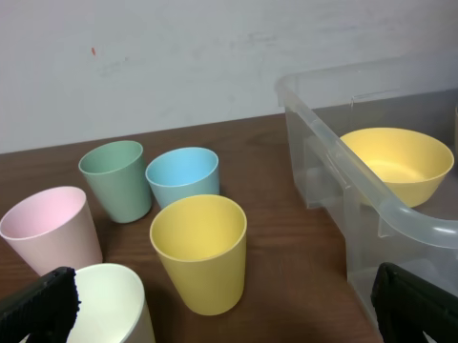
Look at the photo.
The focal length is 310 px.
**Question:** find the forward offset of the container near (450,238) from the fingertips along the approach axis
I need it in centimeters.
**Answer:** 4.3 centimeters

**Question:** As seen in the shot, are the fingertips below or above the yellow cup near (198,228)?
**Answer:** below

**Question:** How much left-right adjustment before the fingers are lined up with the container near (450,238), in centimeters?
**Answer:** 10.8 centimeters to the right

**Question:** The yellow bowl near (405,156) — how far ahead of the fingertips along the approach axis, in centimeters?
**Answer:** 26.5 centimeters

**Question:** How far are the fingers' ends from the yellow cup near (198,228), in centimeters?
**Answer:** 19.1 centimeters

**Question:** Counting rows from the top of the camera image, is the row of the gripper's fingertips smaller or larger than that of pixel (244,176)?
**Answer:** larger

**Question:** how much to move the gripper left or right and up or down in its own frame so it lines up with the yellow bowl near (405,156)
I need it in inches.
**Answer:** 8.7 inches to the right and 2.8 inches down

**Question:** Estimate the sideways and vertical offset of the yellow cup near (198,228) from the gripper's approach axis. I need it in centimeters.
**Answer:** 1.8 centimeters to the left and 9.9 centimeters down

